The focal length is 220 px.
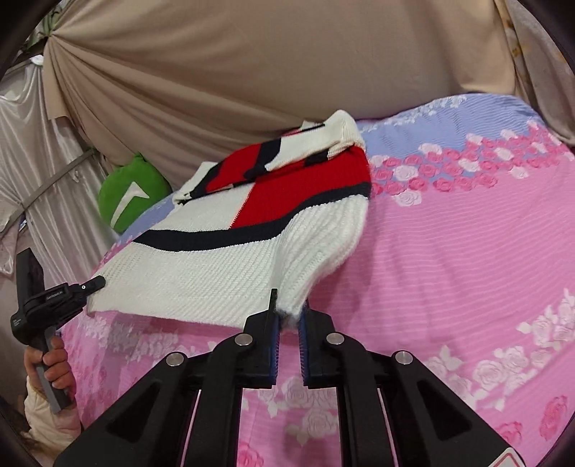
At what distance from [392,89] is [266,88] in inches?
11.55

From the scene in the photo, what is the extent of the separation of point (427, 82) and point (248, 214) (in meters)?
0.487

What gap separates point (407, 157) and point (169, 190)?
0.836 metres

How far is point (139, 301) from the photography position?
207mm

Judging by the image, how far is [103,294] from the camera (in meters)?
0.203

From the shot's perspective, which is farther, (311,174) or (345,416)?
(311,174)

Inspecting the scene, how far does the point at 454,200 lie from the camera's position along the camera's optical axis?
0.666 feet

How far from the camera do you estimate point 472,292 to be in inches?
5.21

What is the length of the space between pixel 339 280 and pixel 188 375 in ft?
0.553

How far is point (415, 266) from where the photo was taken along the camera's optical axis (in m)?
0.177

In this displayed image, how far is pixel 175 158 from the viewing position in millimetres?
667

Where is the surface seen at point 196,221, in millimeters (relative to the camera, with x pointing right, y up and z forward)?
(-158, 31, 358)

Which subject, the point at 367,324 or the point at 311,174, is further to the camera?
the point at 311,174

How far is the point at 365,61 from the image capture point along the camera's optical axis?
1.111 feet

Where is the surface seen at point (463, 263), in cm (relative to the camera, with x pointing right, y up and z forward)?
(15.8, -2.2, 15.3)

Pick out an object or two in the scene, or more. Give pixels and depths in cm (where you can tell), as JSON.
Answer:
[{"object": "bedspread", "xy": [449, 269], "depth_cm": 15.7}, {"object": "sweater", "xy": [216, 266]}]

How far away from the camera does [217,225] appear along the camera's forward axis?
31.9 cm

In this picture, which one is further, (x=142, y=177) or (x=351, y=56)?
(x=142, y=177)
